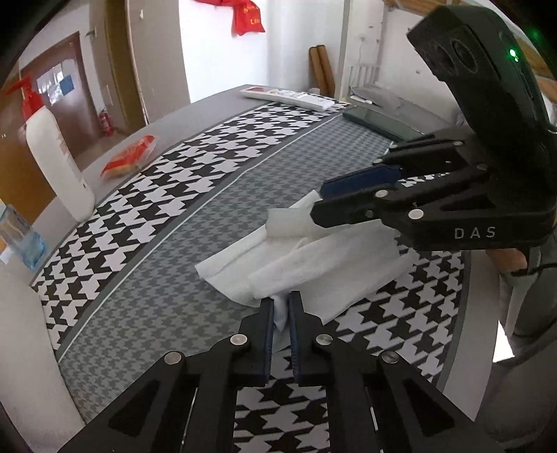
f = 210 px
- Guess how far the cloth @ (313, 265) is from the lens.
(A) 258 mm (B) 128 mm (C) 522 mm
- B
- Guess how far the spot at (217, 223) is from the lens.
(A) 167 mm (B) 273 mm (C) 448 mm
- A
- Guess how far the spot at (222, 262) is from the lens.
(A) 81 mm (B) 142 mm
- B
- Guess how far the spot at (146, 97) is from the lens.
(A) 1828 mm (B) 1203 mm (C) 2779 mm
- B
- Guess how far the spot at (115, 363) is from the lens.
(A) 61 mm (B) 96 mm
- B
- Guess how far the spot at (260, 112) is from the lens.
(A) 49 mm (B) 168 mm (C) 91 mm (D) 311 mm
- D
